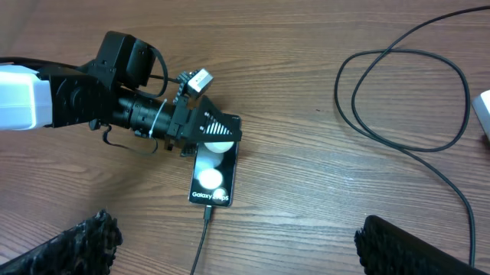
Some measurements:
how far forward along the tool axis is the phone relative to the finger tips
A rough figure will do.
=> 30 cm
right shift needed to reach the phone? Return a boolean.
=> false
